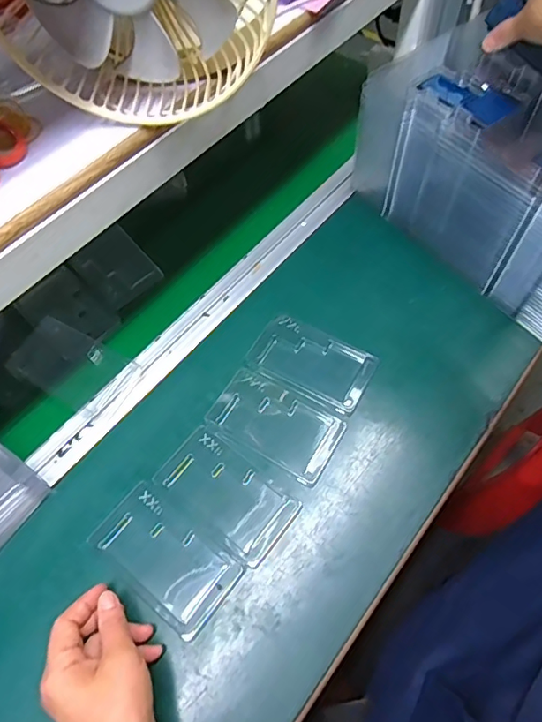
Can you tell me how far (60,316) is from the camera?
57.5 cm

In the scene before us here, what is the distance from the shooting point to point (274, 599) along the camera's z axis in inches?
16.85

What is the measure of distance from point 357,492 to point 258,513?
9.5 centimetres

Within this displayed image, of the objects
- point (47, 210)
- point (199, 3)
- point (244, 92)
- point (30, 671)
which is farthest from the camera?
point (244, 92)

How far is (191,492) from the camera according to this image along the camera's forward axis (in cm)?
46.9

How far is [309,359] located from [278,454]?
0.11 meters

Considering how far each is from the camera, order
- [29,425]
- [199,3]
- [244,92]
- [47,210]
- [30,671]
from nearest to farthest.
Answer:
[199,3], [47,210], [30,671], [244,92], [29,425]

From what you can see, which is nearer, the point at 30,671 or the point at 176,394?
the point at 30,671

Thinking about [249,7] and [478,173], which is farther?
[478,173]

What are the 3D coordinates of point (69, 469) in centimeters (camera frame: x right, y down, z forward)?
(-20.1, 10.8, 49.6)

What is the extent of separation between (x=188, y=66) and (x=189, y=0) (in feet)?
0.21

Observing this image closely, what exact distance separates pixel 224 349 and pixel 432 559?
0.32 m

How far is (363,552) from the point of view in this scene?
444mm

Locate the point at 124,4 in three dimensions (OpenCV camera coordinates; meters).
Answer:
(-0.094, -0.228, 0.318)

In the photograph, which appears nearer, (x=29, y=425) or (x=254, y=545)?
(x=254, y=545)

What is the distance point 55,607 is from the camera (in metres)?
0.42

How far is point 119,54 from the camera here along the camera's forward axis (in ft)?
1.27

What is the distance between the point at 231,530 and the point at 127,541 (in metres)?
0.09

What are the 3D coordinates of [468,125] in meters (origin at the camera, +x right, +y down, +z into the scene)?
(0.197, -0.234, 0.495)

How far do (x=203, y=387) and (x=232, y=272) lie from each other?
0.502 ft

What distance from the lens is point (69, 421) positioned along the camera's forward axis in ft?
1.70

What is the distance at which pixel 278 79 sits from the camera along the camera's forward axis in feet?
1.56

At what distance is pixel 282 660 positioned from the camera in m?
0.41
